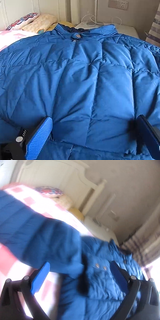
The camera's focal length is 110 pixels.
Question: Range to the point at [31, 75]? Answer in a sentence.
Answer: It's about 15.3 cm away.

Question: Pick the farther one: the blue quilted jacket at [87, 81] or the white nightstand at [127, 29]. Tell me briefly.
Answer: The white nightstand.

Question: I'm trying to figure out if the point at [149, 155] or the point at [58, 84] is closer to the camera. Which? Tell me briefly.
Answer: The point at [149, 155], I think.

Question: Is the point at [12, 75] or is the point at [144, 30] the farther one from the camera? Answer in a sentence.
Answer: The point at [144, 30] lies farther out.

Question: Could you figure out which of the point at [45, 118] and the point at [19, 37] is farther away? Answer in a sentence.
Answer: The point at [19, 37] sits farther back.

